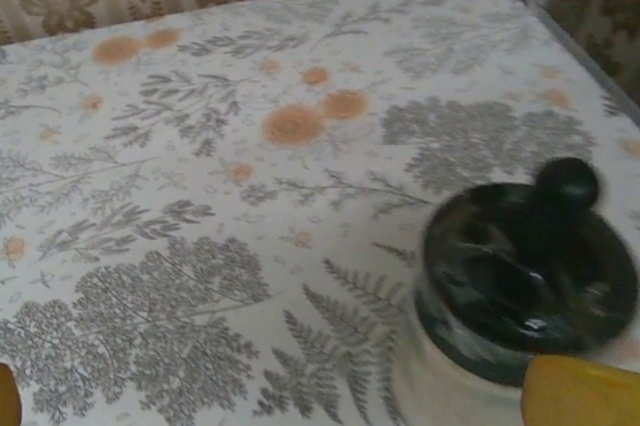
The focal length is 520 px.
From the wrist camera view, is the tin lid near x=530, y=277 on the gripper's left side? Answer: No
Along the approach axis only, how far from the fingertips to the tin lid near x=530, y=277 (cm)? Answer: About 5.4 cm
